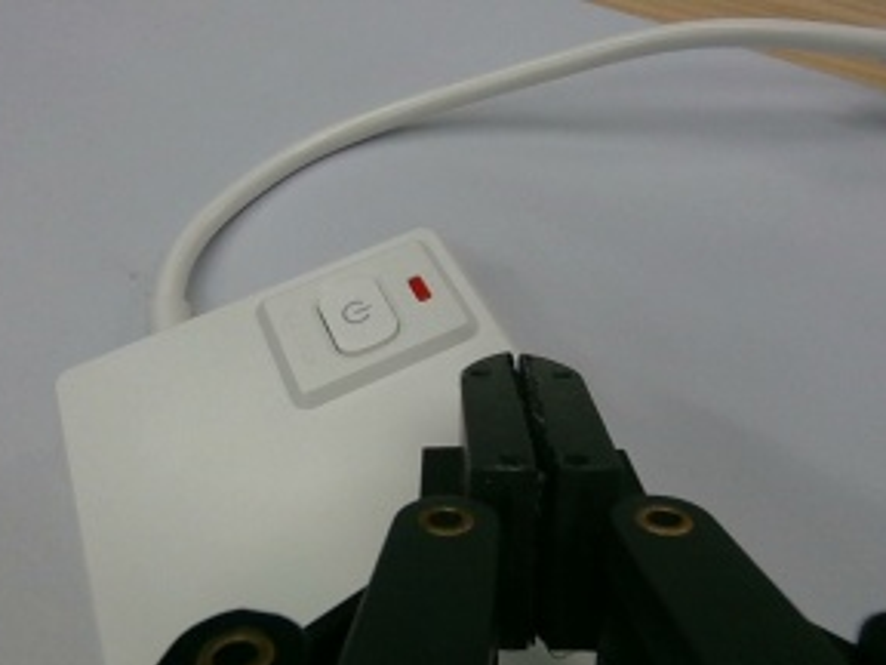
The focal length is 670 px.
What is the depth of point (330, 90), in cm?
21.8
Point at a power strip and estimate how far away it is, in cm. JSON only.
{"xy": [253, 423], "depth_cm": 12.3}
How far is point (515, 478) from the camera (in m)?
0.078
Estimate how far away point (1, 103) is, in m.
0.226
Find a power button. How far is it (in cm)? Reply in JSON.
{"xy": [361, 318], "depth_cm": 13.2}
